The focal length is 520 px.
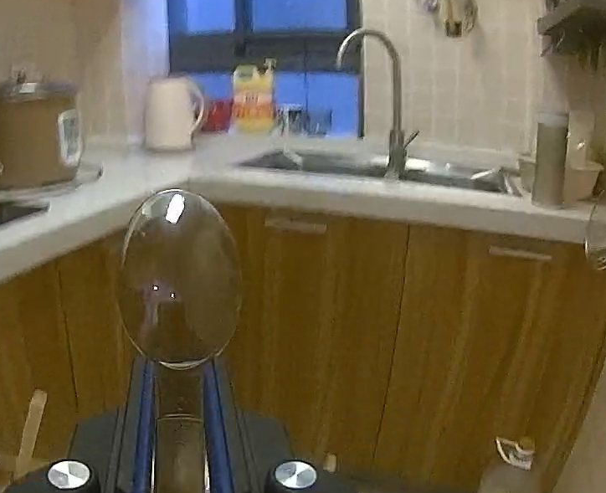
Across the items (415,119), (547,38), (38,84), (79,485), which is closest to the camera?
(79,485)

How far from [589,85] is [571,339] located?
67.4 centimetres

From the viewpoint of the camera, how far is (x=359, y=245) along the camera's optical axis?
112.9 cm

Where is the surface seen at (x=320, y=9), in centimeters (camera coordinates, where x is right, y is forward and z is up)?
(9.0, 163.2, 79.9)

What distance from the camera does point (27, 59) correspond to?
4.343 feet

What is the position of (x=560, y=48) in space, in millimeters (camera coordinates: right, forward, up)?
(710, 1176, 506)

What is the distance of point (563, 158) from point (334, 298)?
60.9 centimetres

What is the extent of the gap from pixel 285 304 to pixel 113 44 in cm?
100.9

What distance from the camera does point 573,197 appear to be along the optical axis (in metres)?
1.07

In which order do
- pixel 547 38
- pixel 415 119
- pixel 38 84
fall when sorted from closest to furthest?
1. pixel 38 84
2. pixel 547 38
3. pixel 415 119

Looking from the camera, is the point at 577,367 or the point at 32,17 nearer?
the point at 577,367

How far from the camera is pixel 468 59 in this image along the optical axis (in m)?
1.48

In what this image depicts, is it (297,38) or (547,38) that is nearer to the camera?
(547,38)

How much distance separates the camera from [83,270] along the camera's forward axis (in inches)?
33.99

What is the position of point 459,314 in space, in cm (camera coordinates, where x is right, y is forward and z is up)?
(35.4, 111.3, -14.7)

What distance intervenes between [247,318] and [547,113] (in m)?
0.85

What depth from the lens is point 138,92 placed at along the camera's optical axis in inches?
63.18

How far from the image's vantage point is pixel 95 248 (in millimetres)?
892

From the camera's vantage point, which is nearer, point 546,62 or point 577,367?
point 577,367

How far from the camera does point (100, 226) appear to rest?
88.2cm

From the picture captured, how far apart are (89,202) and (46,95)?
1.036 ft

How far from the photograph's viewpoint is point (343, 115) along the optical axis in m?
1.70

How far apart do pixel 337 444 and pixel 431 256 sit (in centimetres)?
56.9
